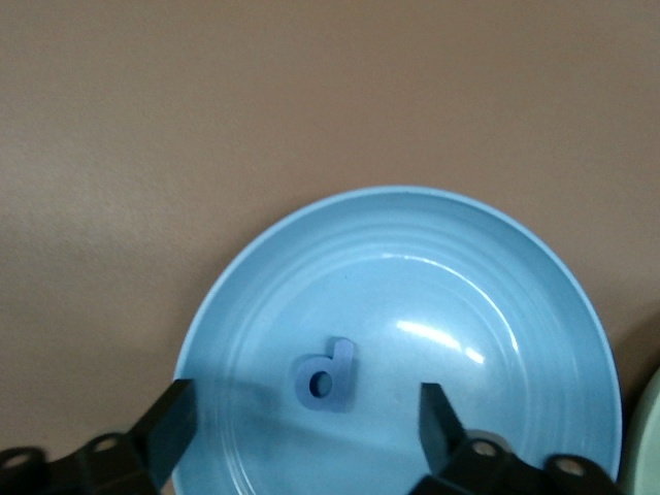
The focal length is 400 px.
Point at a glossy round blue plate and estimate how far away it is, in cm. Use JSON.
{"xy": [536, 308], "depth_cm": 19.5}
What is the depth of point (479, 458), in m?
0.10
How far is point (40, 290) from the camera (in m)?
0.18
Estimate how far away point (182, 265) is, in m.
0.19
